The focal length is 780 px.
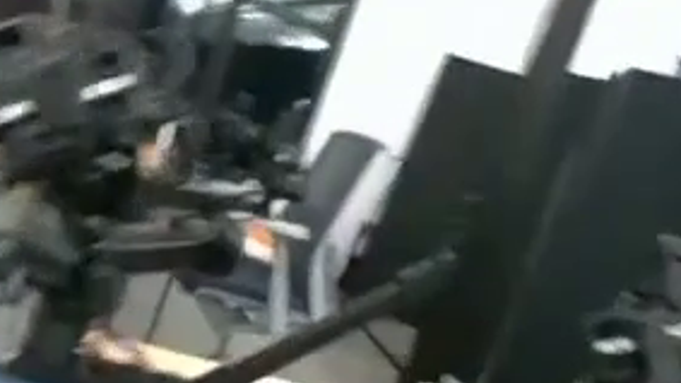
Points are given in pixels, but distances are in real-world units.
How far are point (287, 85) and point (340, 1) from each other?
464mm

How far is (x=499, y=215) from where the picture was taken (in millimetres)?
903

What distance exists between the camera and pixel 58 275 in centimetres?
69.3

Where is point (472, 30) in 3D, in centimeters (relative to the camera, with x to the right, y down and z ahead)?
(61.0, -75.1, 394.8)

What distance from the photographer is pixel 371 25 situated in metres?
3.904

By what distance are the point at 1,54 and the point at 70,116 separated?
0.224 feet

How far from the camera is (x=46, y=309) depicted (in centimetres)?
71.2

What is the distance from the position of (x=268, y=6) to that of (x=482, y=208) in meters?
3.146

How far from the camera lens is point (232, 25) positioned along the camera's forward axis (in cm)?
387.4

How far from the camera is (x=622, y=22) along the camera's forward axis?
4.218 m

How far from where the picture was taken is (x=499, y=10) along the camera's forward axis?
155.41 inches

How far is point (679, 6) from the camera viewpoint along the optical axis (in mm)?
4241

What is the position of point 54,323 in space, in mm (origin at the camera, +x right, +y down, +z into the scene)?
(-279, 128, 723)

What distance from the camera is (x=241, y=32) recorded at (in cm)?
388.8

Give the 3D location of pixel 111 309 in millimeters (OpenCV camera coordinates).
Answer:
(-224, 115, 737)
